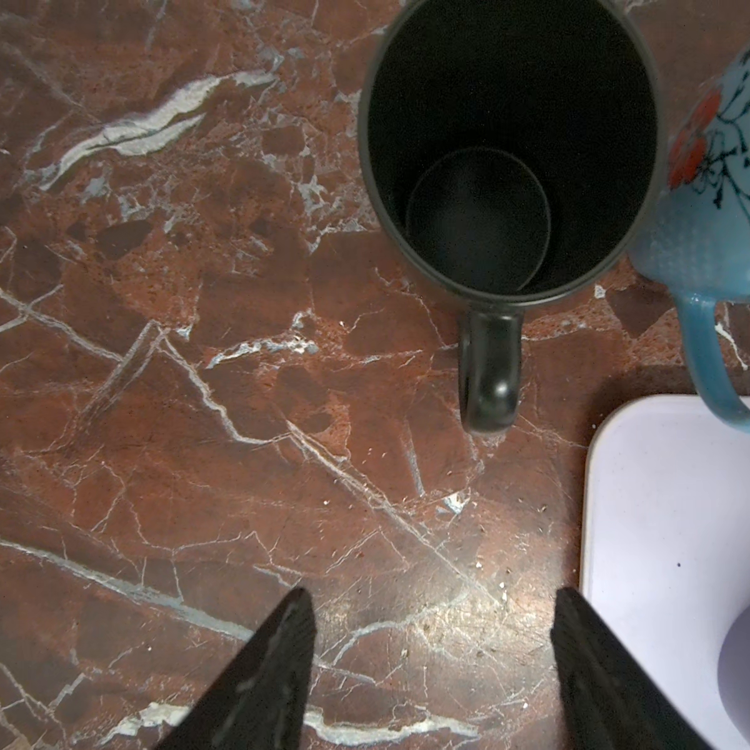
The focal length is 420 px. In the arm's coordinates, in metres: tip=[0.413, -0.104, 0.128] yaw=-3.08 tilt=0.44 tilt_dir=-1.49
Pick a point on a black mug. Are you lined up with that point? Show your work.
Black mug: at (505, 129)
Spot straight below the gripper: (431, 476)
Offset right in the image ~ 0.031 m
Offset up in the image ~ 0.146 m
Image right, in the arm's axes = (cos(yaw), sin(yaw)) = (cos(-3.08), sin(-3.08)) = (-0.998, -0.062)
Image up, in the arm's axes = (-sin(yaw), cos(yaw)) = (0.062, -0.998)
Move = offset right * image right + offset up * image up = 0.031 * (-0.998, -0.062) + 0.146 * (0.062, -0.998) = (-0.022, -0.148) m
New position = tip + move = (0.413, -0.104) + (-0.022, -0.148) = (0.391, -0.252) m
Length of the move = sqrt((-0.022)**2 + (-0.148)**2) = 0.150 m
Lined up (within 0.02 m)? 0.150 >= 0.02, so no
